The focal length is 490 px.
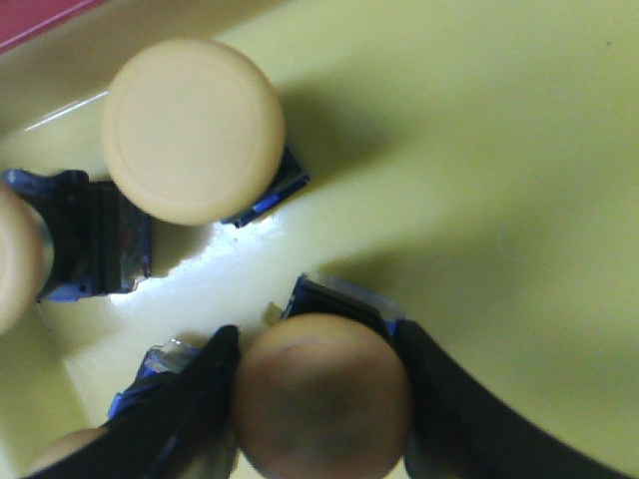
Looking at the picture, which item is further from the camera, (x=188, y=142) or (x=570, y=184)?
(x=570, y=184)

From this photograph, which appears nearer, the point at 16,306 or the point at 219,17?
the point at 16,306

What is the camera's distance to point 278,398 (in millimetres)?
90

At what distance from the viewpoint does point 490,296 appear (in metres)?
0.177

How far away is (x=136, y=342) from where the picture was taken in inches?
7.23

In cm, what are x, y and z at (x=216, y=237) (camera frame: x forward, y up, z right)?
(18.1, -0.3, -3.7)

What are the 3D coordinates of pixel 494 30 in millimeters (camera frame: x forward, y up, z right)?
(174, 69, 62)

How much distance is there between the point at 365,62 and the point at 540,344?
119mm

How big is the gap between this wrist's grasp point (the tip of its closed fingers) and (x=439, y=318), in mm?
75

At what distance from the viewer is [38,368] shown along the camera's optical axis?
0.583 ft

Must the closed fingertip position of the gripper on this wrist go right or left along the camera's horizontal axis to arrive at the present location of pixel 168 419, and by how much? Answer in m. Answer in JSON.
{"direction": "left", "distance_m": 0.026}

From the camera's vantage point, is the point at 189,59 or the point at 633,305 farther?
the point at 633,305

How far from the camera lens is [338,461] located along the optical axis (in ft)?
0.287

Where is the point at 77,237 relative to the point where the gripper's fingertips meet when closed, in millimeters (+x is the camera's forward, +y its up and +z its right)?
(19, 29, -68)

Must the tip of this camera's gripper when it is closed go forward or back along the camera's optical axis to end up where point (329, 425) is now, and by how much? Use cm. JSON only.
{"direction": "back", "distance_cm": 2.8}

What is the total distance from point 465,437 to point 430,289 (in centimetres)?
11.0

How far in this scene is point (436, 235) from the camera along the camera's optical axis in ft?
0.582

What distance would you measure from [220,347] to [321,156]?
3.79 inches

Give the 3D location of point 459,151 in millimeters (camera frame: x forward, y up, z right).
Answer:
(176, 27, 51)

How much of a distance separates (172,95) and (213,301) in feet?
0.319

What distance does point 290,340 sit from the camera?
3.66 inches

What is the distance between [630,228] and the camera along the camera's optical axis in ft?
0.571

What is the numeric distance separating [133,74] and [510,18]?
134mm

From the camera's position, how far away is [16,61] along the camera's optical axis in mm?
154

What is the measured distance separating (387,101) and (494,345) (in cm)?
9.6
